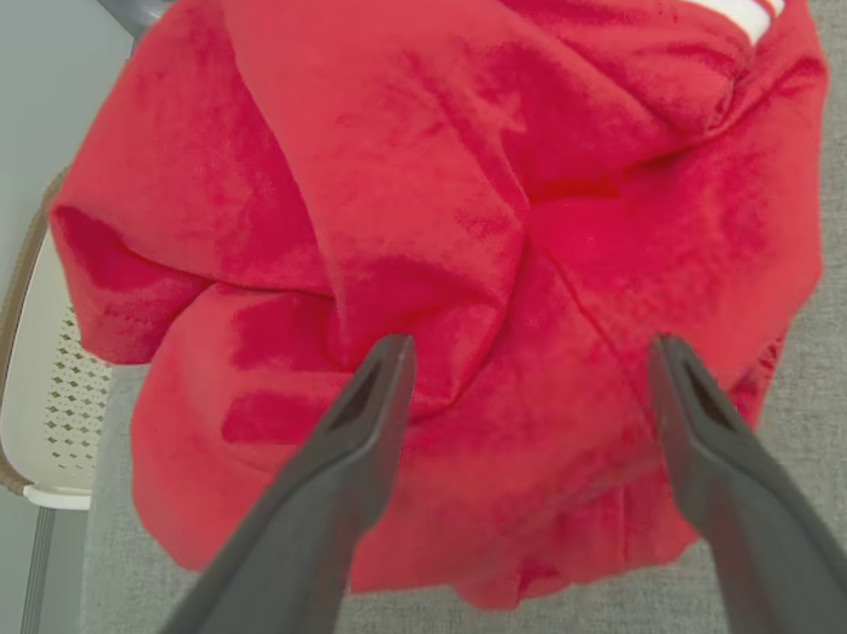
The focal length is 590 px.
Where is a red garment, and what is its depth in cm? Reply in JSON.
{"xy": [454, 131], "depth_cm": 12.2}
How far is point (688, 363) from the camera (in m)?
0.09
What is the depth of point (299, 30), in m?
0.12
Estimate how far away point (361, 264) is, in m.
0.12
